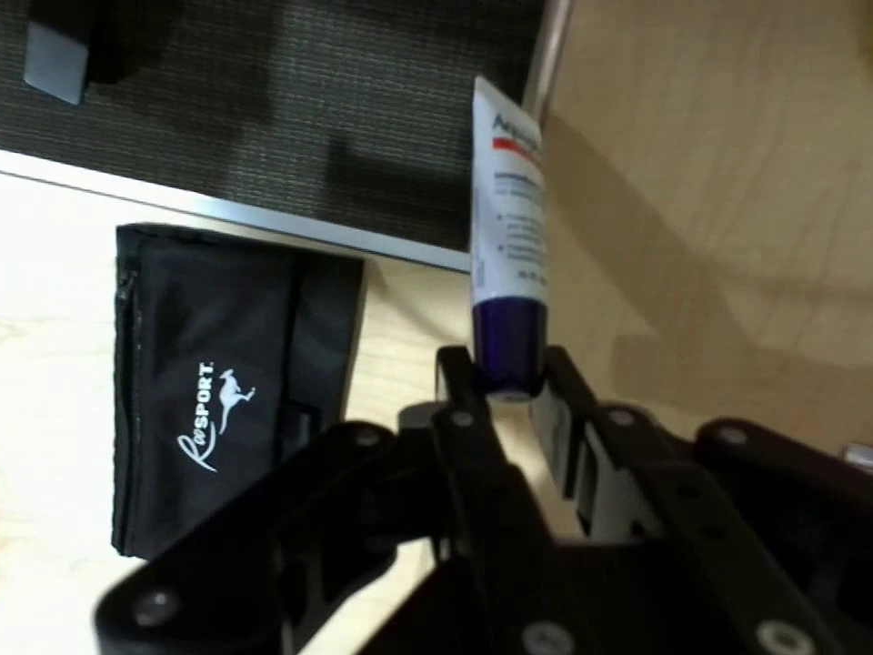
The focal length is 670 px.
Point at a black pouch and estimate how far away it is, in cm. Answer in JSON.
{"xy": [235, 306], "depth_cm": 28.0}
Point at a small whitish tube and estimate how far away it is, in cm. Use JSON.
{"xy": [510, 283], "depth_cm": 15.0}
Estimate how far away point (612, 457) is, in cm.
12.1
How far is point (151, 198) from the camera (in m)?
0.28
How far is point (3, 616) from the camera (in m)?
0.38
